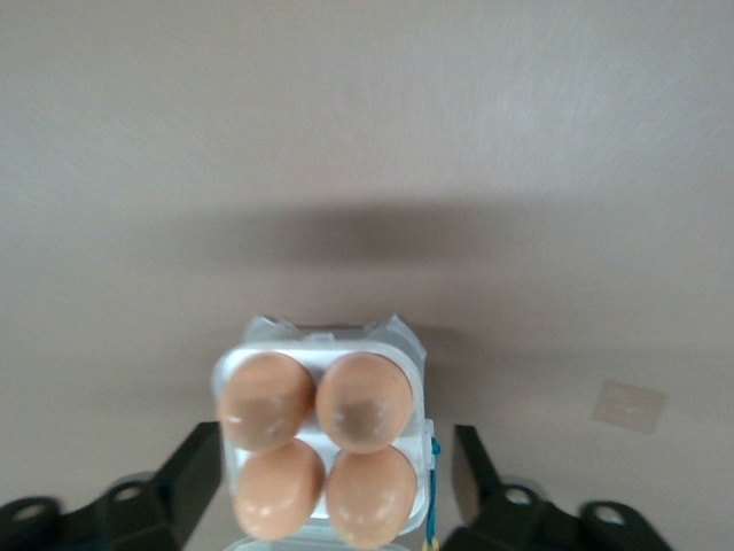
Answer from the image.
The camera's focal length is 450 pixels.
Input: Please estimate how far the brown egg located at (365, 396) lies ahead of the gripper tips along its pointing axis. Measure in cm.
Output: 2.1 cm
